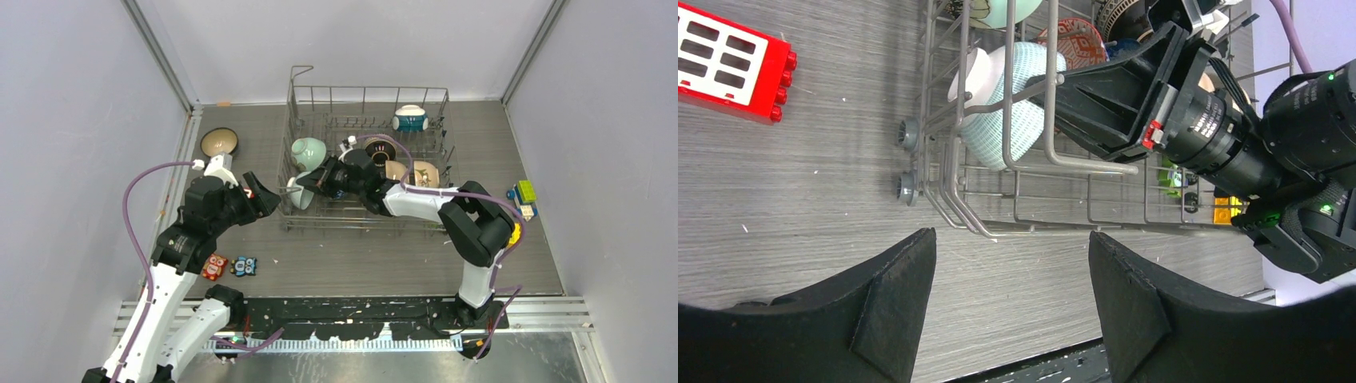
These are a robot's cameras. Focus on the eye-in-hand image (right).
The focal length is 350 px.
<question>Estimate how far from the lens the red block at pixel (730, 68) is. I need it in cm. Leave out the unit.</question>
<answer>25.3</answer>
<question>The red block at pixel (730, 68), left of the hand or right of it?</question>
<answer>left</answer>
